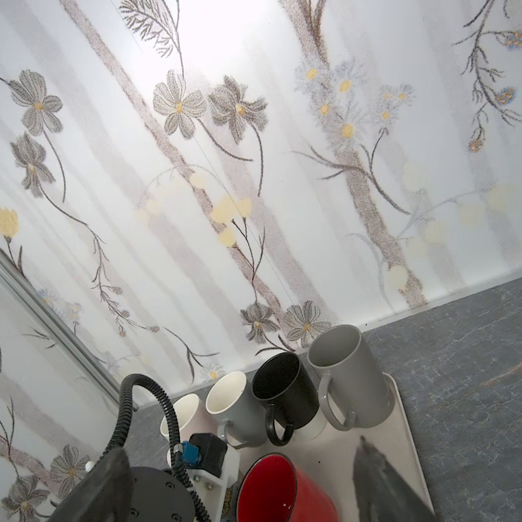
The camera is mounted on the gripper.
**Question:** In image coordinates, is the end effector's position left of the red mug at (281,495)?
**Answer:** Yes

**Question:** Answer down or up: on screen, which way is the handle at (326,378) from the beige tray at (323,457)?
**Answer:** Up

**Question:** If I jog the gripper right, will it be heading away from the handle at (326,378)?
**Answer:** No

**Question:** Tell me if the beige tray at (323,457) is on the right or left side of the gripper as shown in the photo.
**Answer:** Right

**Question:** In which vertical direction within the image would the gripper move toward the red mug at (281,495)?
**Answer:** Down

